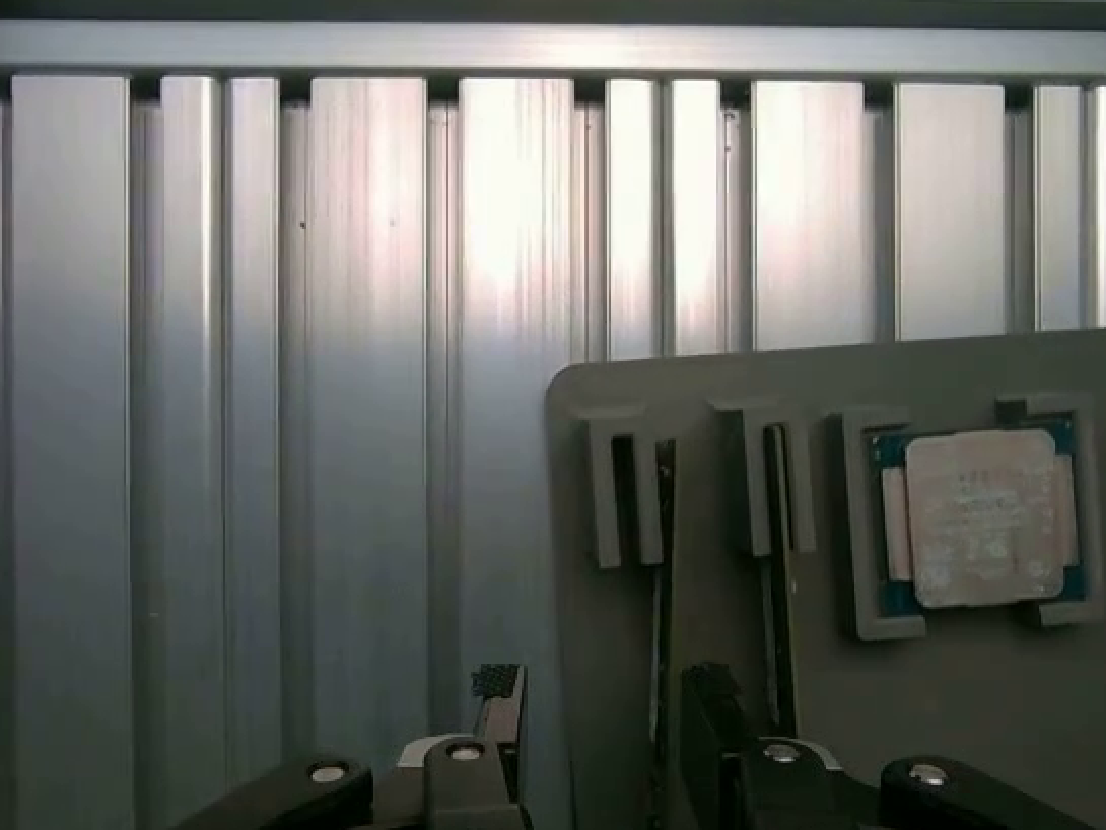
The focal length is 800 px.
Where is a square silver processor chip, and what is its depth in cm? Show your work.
Position in the image: (979, 518)
Opposite edges: (980, 430), (991, 606)
Span in the image = sqrt((991 - 980)**2 + (606 - 430)**2) = 176 px
Physical span ~ 4.4 cm
Distance from the camera = focal length * physical span / span in the image = 800 * 4.4 / 176 = 20.0 cm
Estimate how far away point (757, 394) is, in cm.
20.9
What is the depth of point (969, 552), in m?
0.196
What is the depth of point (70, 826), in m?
0.211
